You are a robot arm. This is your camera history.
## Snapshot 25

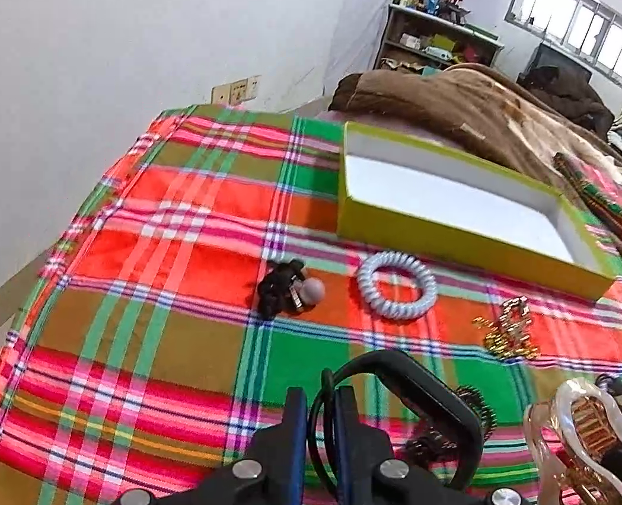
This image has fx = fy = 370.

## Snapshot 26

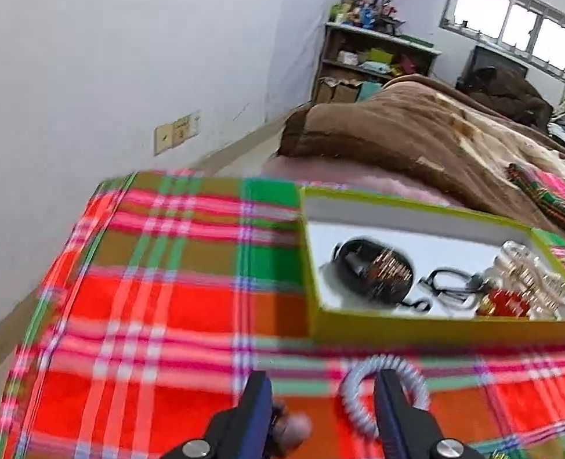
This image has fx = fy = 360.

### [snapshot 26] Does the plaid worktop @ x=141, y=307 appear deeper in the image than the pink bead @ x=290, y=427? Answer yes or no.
yes

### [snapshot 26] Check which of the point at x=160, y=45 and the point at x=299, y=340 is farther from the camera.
point at x=160, y=45

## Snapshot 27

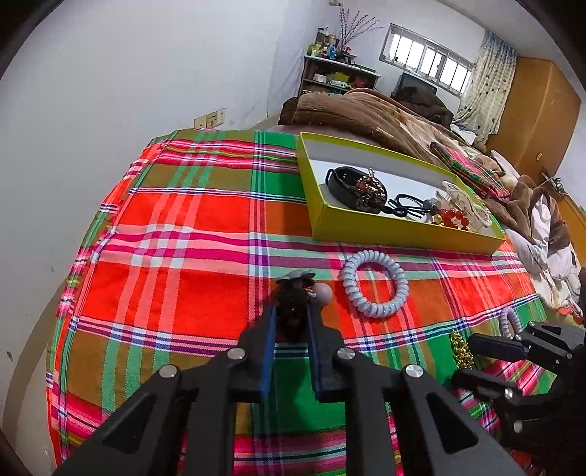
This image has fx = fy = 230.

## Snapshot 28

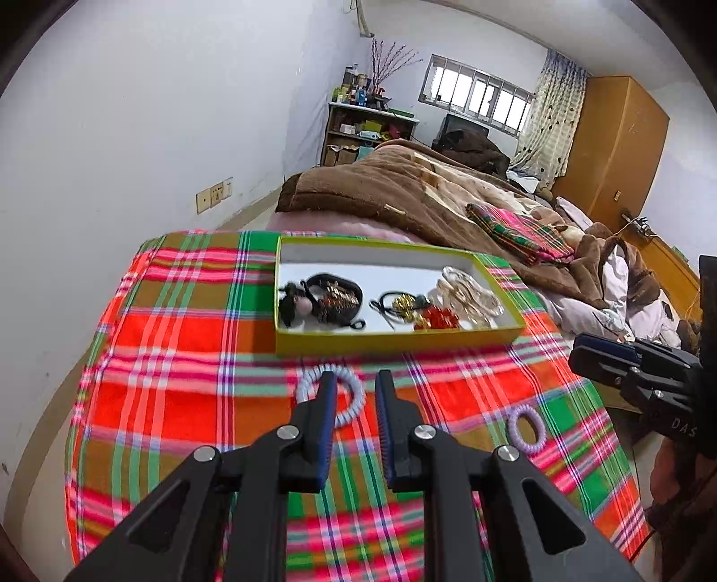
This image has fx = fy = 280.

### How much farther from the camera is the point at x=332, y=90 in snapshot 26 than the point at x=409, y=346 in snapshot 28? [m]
1.978

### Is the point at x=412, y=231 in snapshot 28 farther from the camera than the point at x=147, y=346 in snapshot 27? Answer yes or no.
yes

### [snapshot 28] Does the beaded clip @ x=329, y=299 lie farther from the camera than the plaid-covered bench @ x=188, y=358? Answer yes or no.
yes

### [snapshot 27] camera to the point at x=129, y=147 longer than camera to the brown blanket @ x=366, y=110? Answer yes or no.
yes

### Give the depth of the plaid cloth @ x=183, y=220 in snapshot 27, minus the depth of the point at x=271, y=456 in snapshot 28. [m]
0.093

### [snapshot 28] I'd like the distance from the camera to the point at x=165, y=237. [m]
0.311

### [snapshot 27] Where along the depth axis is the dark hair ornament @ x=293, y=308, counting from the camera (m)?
0.121

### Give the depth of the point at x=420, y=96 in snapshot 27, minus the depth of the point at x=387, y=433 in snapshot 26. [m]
1.413

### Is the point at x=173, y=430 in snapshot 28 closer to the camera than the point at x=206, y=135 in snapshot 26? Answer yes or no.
yes

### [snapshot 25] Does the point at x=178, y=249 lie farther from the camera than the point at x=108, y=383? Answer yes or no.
yes

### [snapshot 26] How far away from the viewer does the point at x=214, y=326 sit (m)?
0.216

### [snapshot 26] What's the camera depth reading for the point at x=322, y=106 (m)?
0.565

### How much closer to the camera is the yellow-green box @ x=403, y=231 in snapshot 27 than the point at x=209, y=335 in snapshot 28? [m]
0.055

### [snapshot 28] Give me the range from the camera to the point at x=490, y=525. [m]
0.050

